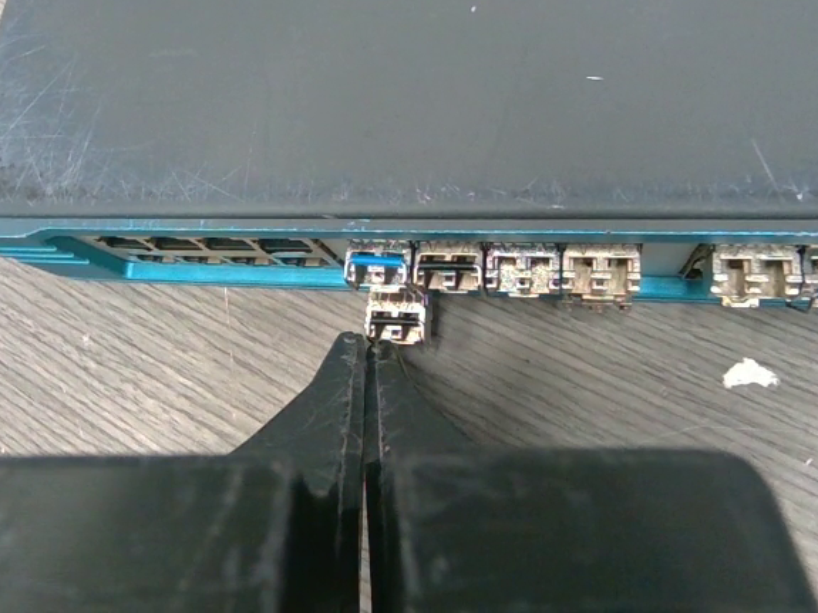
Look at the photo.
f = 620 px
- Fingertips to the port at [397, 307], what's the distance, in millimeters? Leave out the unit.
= 21
